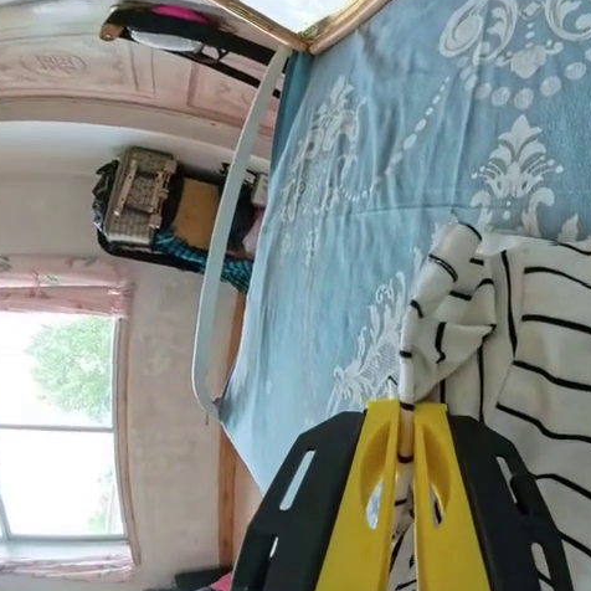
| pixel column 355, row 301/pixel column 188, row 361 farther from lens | pixel column 188, row 361 |
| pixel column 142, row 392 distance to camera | 4.13m |
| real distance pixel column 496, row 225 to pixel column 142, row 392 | 4.51m |
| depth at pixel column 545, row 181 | 0.27m |
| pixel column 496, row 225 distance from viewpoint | 0.32m |
